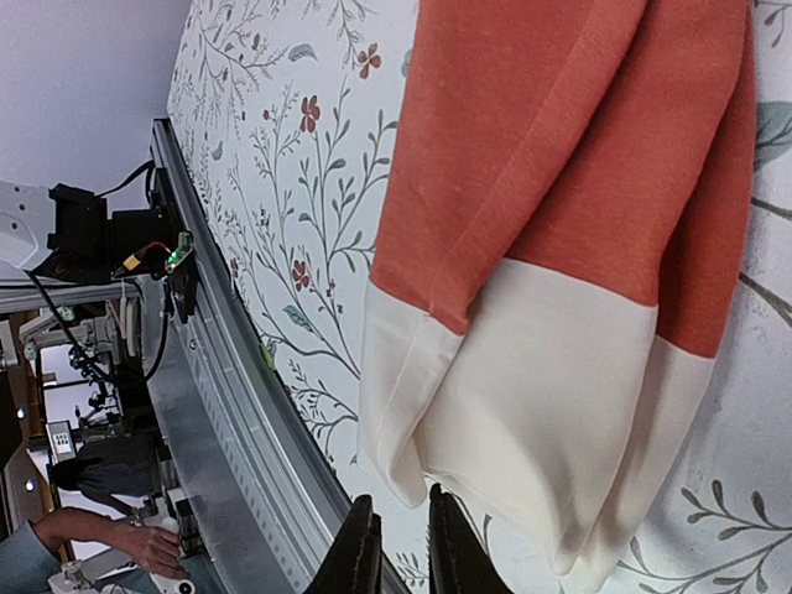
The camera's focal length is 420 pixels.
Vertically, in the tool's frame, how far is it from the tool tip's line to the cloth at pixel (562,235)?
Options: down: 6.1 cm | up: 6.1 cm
up: 6.1 cm
